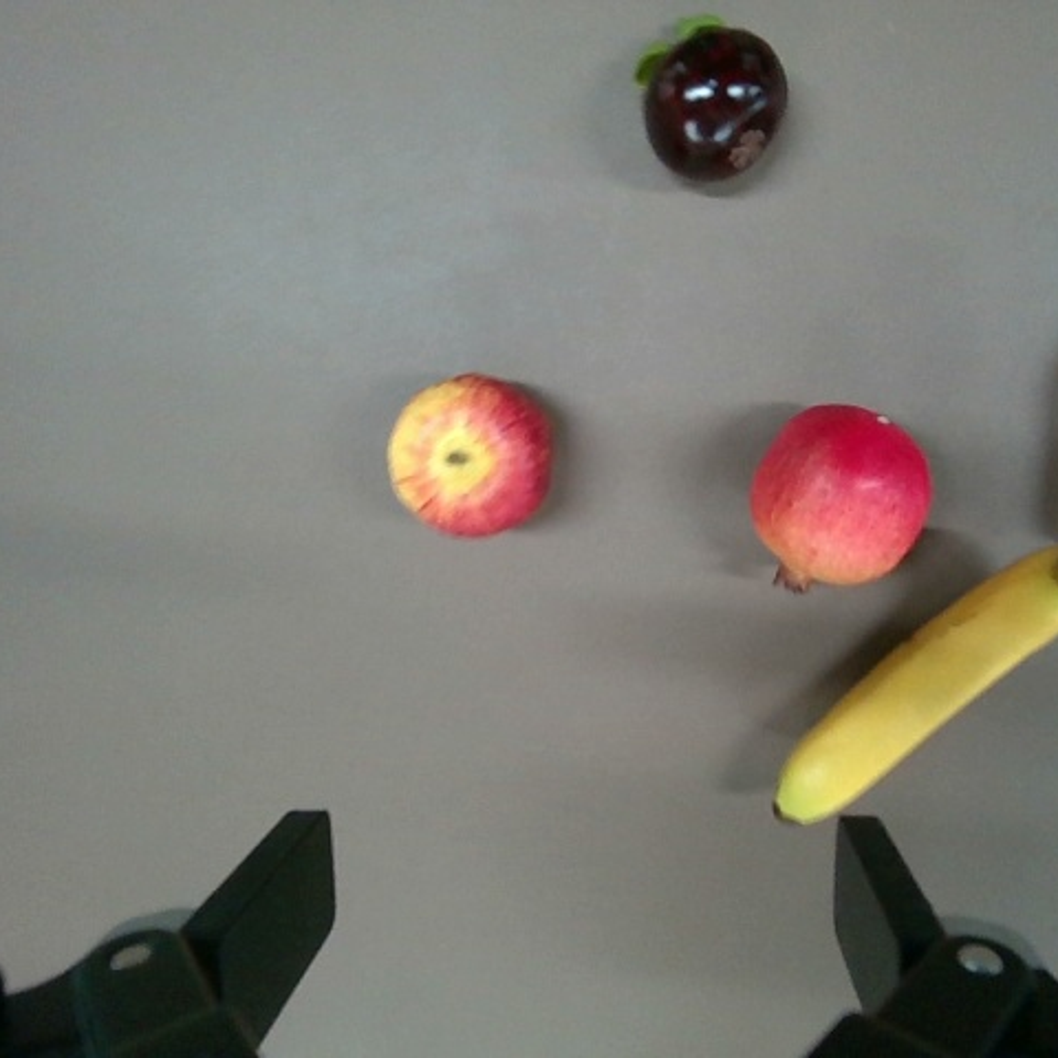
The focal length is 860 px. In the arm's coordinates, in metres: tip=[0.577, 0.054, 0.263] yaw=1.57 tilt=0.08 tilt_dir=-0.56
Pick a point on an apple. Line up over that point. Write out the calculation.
Apple: pixel (470, 439)
Going straight down, the gripper lands at: (639, 577)
Gap right in the image ≈ -0.068 m
Gap up in the image ≈ 0.074 m
Image right, in the arm's axes = (cos(yaw), sin(yaw)) = (cos(1.57), sin(1.57)) = (0.001, 1.000)
Image up, in the arm's axes = (-sin(yaw), cos(yaw)) = (-1.000, 0.001)
Move = gap right × image right + gap up × image up = -0.068 × (0.001, 1.000) + 0.074 × (-1.000, 0.001) = (-0.074, -0.068) m
Target = tip + move = (0.577, 0.054) + (-0.074, -0.068) = (0.503, -0.014) m
Length of the move = √((-0.074)² + (-0.068)²) = 0.100 m
Lined up already (within 0.02 m)? 0.100 ≥ 0.02, so no
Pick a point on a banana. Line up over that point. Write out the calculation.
Banana: pixel (966, 649)
Going straight down, the gripper lands at: (639, 577)
Gap right in the image ≈ 0.153 m
Gap up in the image ≈ -0.028 m
Image right, in the arm's axes = (cos(yaw), sin(yaw)) = (cos(1.57), sin(1.57)) = (0.001, 1.000)
Image up, in the arm's axes = (-sin(yaw), cos(yaw)) = (-1.000, 0.001)
Move = gap right × image right + gap up × image up = 0.153 × (0.001, 1.000) + (-0.028) × (-1.000, 0.001) = (0.028, 0.153) m
Target = tip + move = (0.577, 0.054) + (0.028, 0.153) = (0.605, 0.207) m
Length of the move = √(0.028² + 0.153²) = 0.156 m
Lined up already (within 0.02 m)? 0.156 ≥ 0.02, so no
